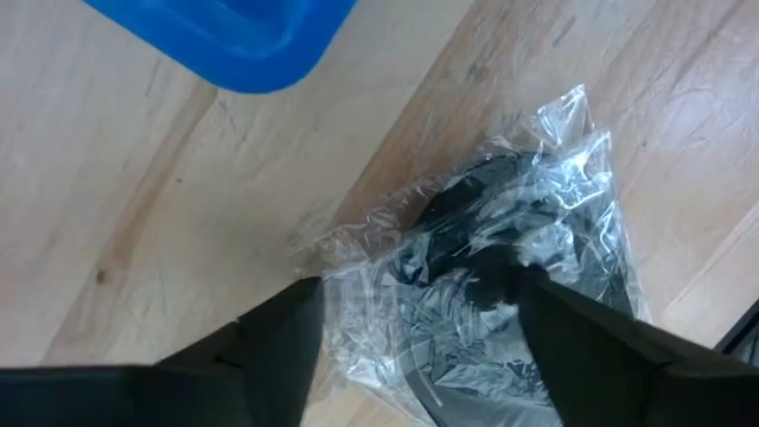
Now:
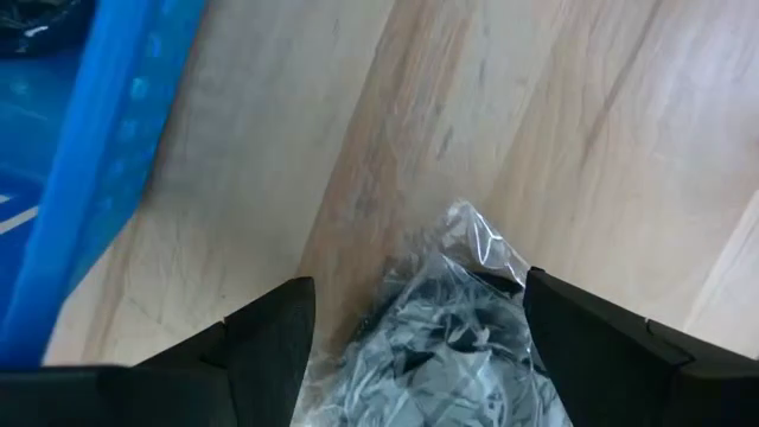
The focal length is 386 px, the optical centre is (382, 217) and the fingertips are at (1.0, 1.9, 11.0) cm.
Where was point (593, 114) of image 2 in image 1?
[695, 42]
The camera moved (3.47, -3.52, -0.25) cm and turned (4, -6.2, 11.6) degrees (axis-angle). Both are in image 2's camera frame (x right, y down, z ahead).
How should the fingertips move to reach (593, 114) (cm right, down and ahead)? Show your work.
Match in image 1: (695, 42)
Lens distortion: small
Without the rotation = (695, 42) rotated by (-4, 6.2, -11.6) degrees = (714, -7)
Shift in x = 714 - 593 = 121 px
Pixels from centre = 714 - 382 = 332 px
Depth = (focal length * move right - pixels from centre * move ahead) / shift = (386 * 3.47 - 332 * (-0.25)) / 121 = (1339.42 - (-83)) / 121 = 1422.42 / 121 = 11.8 cm
Right of the camera = (x - centre x) * depth / focal length = (593 - 382) * 11.8 / 386 = 6.5 cm
Down from the camera = (y - centre y) * depth / focal length = (114 - 217) * 11.8 / 386 = -3.1 cm
Offset = (right, down, depth) - fingertips = (6.5, -3.1, 11.8) - (1.0, 1.9, 11.0) = (5.5, -5.0, 0.8) cm
Between the fingers? no
